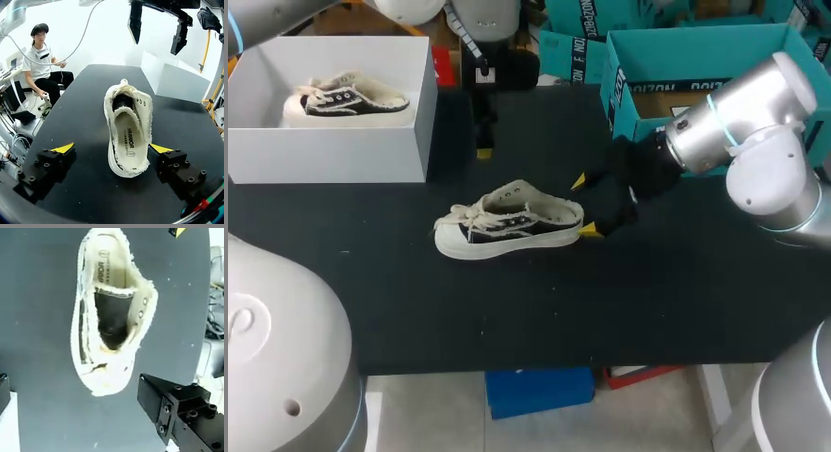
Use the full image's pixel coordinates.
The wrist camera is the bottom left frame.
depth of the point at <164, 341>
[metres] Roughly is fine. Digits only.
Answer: 0.34
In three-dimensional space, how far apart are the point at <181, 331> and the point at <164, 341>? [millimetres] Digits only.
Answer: 41
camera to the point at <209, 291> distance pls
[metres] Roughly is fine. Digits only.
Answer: 0.34
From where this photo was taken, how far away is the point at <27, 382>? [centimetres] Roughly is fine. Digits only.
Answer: 29
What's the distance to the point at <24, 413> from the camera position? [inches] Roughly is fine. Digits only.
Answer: 12
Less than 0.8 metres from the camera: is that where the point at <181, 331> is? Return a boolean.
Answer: True
